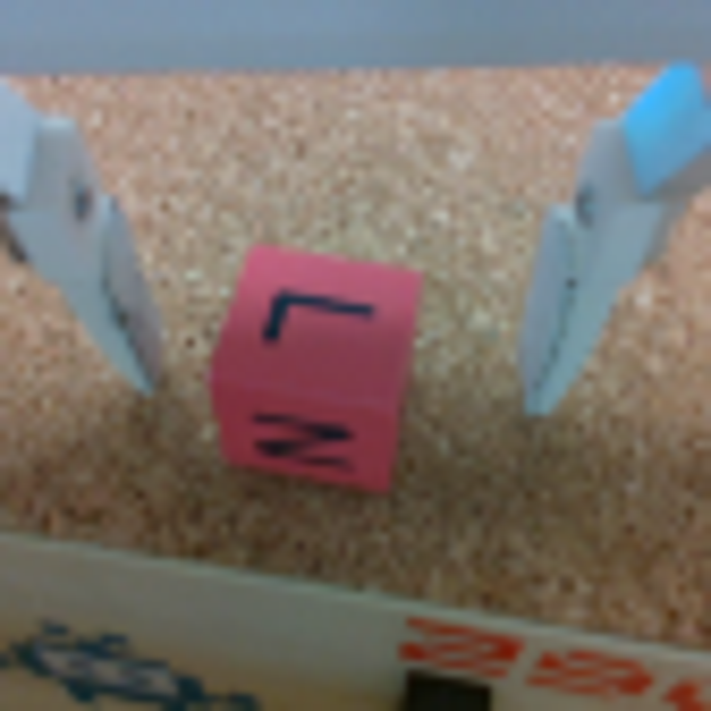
Can the camera see the pink block right now? (yes/no)

yes

What distance is the spot at pixel [385, 139] from the camera at?

around 0.253 m

